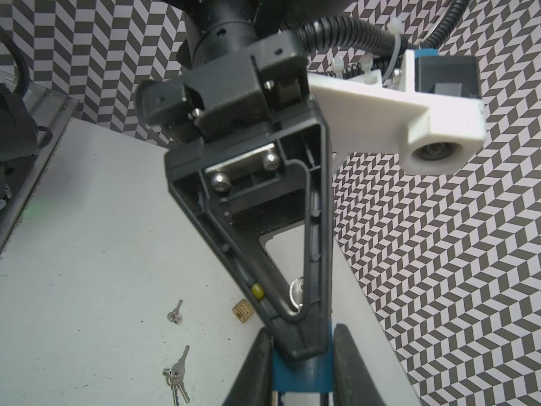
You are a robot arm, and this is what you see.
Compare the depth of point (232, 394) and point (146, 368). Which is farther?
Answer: point (146, 368)
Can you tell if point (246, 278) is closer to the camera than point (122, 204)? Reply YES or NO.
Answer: YES
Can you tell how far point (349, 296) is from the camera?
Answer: approximately 587 mm
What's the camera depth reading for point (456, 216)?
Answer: approximately 511 mm
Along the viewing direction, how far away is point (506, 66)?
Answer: approximately 494 mm
